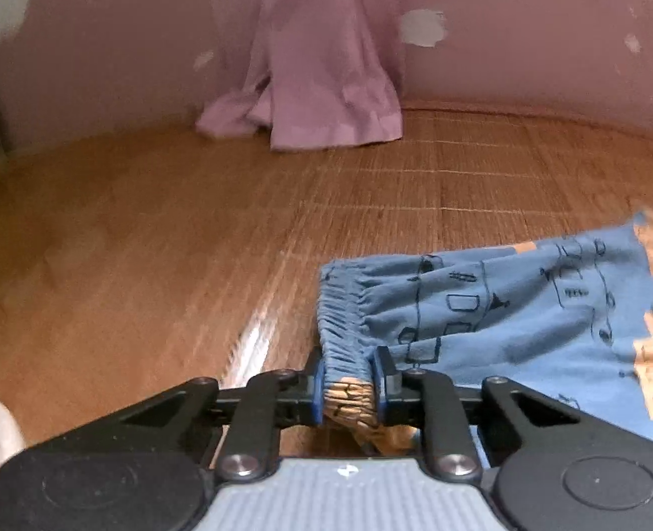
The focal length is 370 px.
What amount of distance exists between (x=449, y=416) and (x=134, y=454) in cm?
6.6

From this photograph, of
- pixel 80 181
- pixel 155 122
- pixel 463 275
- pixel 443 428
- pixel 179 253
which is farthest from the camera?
pixel 155 122

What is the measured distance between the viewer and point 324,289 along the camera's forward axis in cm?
18.7

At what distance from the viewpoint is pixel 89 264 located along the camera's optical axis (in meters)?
0.290

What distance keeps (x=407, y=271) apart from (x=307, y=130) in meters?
0.267

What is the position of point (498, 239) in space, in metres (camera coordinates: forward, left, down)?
(0.247, -0.124, -0.019)

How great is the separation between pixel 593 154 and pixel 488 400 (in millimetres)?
397

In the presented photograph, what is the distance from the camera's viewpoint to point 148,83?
560 mm

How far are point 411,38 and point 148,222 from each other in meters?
0.426

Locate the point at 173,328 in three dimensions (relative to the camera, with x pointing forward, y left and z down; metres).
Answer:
(0.224, 0.099, 0.040)

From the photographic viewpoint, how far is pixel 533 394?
79 mm

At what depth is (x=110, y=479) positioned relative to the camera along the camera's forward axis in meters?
0.049

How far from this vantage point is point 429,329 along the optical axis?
17.6cm

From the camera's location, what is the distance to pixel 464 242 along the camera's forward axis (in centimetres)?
24.9

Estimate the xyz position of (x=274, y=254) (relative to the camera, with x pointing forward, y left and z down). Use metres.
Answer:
(0.265, 0.037, -0.008)

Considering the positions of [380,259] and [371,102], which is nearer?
[380,259]

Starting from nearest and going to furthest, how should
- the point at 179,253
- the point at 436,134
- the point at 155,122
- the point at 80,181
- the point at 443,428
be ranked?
the point at 443,428
the point at 179,253
the point at 436,134
the point at 80,181
the point at 155,122

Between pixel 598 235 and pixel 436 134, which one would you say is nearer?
pixel 598 235

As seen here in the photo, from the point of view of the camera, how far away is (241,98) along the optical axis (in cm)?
45.9

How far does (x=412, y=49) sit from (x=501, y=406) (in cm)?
52.5

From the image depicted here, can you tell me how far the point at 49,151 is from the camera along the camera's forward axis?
62.3 centimetres

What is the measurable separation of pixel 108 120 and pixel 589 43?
87.3 cm

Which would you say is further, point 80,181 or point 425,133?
point 80,181
